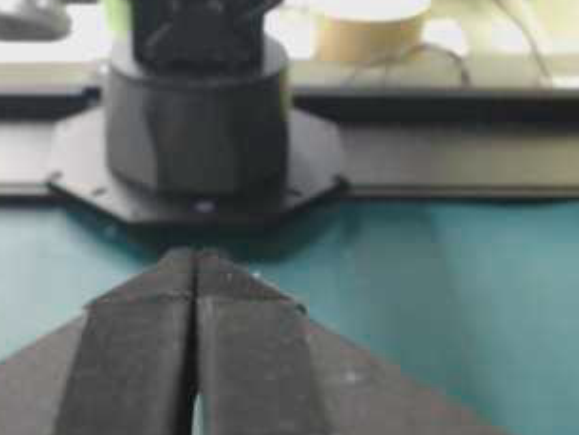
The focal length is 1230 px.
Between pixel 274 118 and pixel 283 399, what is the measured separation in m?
0.52

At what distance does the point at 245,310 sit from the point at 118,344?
1.6cm

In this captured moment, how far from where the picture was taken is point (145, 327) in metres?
0.12

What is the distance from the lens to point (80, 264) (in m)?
0.59

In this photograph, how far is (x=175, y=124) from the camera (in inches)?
23.29

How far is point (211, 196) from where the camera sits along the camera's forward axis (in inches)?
24.09

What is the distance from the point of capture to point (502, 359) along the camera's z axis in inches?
20.56

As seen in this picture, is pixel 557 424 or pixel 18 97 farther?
pixel 18 97

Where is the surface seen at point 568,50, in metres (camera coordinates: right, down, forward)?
(0.210, -0.126, 0.954)

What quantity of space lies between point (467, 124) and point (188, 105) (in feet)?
0.73

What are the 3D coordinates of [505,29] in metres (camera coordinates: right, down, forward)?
(0.171, -0.149, 0.996)

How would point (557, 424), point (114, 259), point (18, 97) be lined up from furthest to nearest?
point (18, 97), point (114, 259), point (557, 424)

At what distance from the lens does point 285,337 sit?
0.384ft

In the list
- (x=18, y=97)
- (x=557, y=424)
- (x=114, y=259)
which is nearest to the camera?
(x=557, y=424)

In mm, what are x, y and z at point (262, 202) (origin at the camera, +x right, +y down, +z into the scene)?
(-13, -8, 616)

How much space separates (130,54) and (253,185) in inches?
3.51

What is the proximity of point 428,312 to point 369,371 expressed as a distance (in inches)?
17.70

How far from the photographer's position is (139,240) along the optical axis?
60.1 centimetres

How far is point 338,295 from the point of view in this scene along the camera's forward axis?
56.3cm

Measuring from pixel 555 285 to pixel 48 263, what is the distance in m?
0.24

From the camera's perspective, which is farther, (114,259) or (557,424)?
(114,259)

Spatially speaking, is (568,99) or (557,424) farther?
(568,99)

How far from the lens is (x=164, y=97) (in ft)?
1.92
